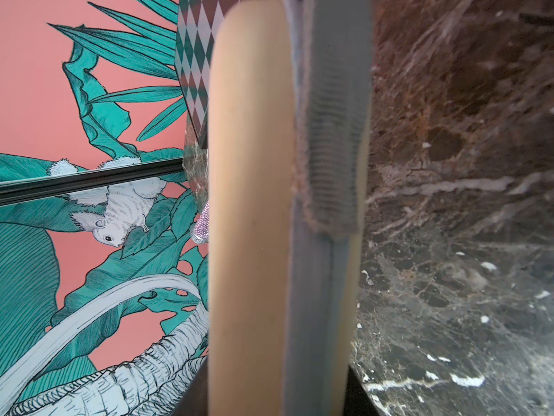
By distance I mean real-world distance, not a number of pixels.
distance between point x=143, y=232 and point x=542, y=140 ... 715 millimetres
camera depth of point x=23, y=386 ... 439 millimetres
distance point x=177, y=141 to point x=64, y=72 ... 274 millimetres
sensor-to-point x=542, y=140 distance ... 93 millimetres
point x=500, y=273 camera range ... 114 millimetres
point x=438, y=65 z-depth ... 116 millimetres
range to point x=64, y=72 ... 389 millimetres
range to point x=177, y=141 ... 648 millimetres
